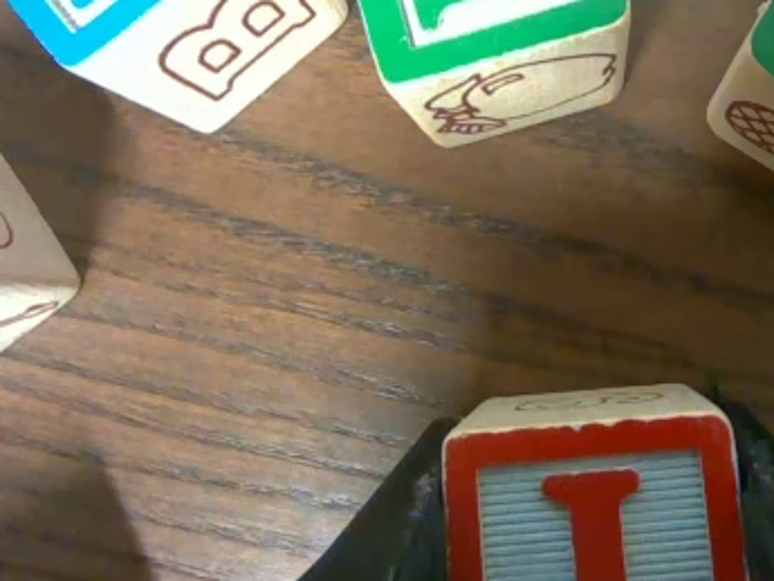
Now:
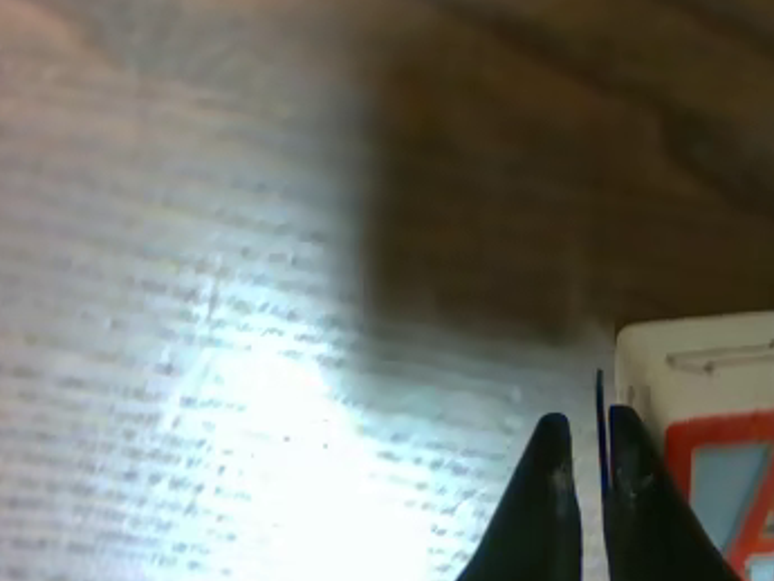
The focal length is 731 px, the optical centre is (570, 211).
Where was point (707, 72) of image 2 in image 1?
out of view
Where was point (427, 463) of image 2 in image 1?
out of view
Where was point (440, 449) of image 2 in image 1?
out of view
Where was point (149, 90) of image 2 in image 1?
out of view
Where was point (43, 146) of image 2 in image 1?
out of view
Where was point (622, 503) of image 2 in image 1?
on the gripper
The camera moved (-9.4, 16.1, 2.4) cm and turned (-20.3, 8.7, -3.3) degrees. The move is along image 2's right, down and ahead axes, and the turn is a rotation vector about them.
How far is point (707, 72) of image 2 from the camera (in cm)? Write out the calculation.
Same point in image 1: out of view, so can't triangulate
Depth: about 10.7 cm
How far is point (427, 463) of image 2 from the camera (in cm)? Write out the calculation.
Same point in image 1: out of view, so can't triangulate
Depth: about 11.4 cm
